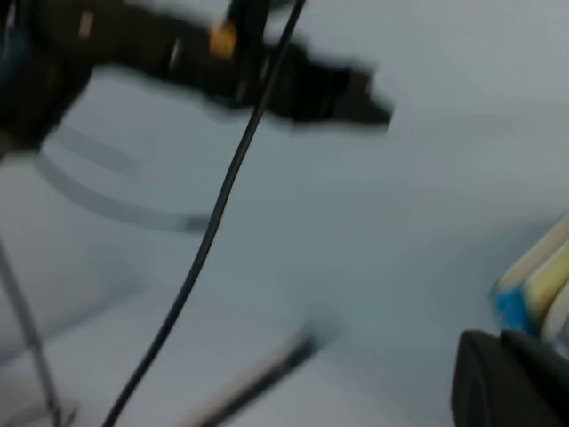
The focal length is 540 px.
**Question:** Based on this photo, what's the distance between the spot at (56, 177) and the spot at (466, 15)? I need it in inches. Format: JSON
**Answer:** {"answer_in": 39.2}

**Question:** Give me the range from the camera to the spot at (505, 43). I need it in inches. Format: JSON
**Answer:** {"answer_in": 21.0}

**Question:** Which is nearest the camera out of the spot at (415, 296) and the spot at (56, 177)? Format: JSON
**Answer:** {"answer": "spot at (415, 296)"}

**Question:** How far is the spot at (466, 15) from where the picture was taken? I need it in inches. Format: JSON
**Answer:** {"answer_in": 21.5}

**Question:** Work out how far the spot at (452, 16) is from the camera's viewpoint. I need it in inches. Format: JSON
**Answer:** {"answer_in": 21.9}

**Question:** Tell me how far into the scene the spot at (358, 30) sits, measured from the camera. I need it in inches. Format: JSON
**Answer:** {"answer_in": 24.8}

